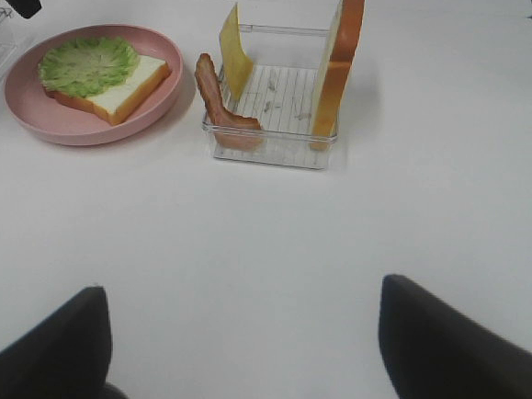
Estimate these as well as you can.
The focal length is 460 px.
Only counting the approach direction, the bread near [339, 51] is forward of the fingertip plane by 319 mm.
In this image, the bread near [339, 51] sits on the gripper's right.
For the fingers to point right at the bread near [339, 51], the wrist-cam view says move up.
